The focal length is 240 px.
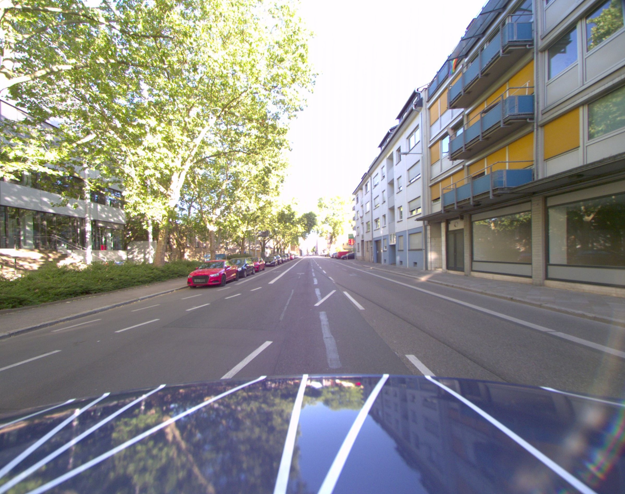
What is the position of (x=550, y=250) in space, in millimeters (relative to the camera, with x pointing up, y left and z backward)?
(-136, -8704, -8972)

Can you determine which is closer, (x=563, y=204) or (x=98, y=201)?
(x=563, y=204)

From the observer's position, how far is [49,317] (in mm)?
6606

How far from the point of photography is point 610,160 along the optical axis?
726 centimetres

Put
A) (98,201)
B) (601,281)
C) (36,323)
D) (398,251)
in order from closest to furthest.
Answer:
(36,323)
(601,281)
(398,251)
(98,201)

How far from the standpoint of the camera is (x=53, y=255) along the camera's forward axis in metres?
15.4

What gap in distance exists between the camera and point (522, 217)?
10646mm

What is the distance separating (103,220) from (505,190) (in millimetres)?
32855

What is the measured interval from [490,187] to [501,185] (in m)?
0.42

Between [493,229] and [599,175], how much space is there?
6.60m

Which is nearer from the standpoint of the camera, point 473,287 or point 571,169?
point 571,169

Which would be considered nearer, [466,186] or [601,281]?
[601,281]

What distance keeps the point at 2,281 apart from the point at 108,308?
12.0ft

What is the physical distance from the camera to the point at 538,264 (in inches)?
365

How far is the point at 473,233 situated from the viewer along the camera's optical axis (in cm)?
1297

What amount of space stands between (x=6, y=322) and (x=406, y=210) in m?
23.1

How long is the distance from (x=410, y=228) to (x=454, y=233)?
6.09m

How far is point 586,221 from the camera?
13.2m

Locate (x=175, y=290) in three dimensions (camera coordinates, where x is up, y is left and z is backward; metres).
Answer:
(-2.23, 7.03, -11.92)

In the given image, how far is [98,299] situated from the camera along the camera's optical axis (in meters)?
9.40

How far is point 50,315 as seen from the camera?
684 cm

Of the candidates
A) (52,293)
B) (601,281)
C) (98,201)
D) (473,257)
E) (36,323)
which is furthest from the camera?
(98,201)

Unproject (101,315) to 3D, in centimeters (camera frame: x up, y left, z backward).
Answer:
(-217, 671, -730)
